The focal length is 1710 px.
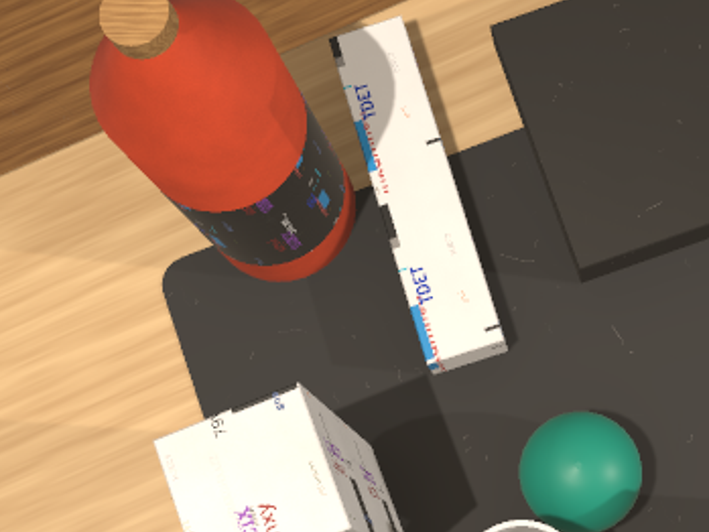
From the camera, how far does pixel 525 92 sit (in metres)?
0.979

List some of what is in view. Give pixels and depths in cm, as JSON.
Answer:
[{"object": "box", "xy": [281, 500], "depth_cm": 75.9}, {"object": "bottle", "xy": [220, 128], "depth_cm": 77.7}]

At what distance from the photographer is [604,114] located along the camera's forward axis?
0.968 meters

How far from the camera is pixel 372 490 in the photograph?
896 millimetres

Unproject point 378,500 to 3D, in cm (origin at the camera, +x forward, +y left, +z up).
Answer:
(90.6, -1.3, -12.4)

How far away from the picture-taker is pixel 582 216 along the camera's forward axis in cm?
95.6

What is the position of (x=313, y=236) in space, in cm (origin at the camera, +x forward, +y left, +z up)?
(95.5, 2.2, 1.6)

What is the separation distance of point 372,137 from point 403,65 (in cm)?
4.6

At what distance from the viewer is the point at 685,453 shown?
95.0 cm

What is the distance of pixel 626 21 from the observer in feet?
3.213

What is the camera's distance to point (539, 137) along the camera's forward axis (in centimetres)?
97.1

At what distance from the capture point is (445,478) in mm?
969
